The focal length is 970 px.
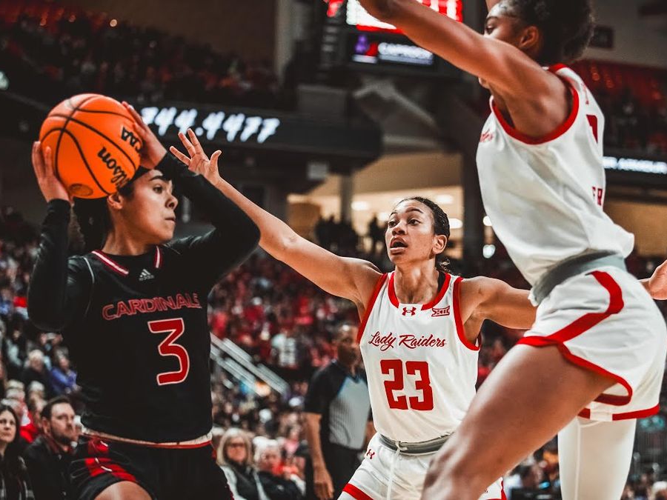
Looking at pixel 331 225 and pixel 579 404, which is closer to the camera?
pixel 579 404

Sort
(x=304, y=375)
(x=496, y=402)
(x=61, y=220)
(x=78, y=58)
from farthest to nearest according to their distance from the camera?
(x=78, y=58) > (x=304, y=375) > (x=61, y=220) > (x=496, y=402)

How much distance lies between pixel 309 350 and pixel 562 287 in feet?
43.9

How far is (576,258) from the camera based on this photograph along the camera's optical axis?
3110mm

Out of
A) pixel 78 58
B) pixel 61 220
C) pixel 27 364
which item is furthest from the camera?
pixel 78 58

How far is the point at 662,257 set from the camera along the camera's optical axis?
86.7 feet

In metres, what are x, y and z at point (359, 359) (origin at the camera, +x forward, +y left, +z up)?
(8.16, -0.22, -0.93)

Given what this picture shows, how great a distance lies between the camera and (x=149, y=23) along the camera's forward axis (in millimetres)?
24830

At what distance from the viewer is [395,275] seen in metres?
4.77

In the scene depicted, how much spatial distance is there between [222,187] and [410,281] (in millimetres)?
1022

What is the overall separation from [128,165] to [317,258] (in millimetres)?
1229

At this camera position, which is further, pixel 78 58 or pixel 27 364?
pixel 78 58

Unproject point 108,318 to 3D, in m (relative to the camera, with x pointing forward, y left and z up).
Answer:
(3.72, 0.86, -0.26)

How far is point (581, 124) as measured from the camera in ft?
10.3

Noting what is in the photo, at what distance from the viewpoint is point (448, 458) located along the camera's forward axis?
290cm

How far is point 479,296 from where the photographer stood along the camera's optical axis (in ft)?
14.9

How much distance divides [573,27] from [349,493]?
220 cm

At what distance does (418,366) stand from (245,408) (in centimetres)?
922

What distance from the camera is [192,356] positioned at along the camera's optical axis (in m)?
3.76

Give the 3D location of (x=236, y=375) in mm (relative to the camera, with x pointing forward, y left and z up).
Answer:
(14497, 1456, -1884)

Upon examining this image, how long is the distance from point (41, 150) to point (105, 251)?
521 mm

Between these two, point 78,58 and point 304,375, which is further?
point 78,58

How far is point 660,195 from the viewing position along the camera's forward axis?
27145 millimetres
